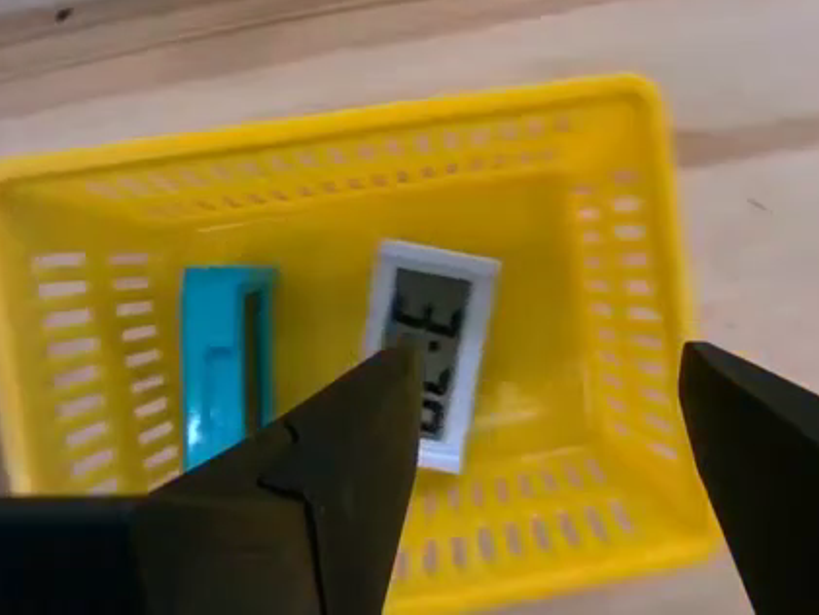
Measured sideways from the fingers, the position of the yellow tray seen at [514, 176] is 0.2 inches left.
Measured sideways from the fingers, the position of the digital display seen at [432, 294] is 1.1 inches left.
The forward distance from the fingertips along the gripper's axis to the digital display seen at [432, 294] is 2.6 inches.
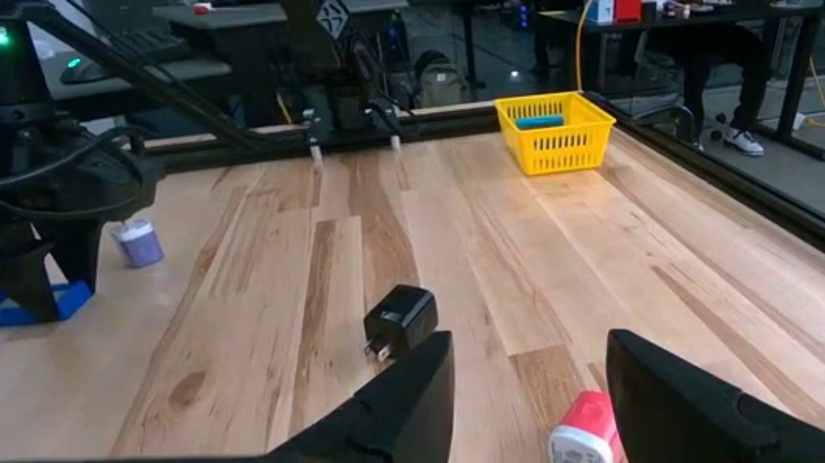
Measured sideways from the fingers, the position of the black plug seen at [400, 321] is 2.6 inches left.
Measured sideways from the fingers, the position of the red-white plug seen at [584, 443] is 1.2 inches right.
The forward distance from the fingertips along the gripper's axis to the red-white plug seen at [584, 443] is 3.3 inches.
